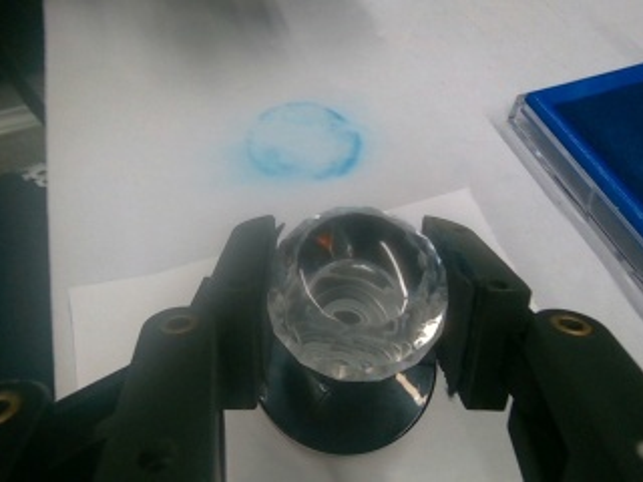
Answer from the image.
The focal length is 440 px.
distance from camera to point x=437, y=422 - 13 cm.
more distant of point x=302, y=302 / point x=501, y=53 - Point x=501, y=53.
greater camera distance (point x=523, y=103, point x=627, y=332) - Point x=523, y=103.
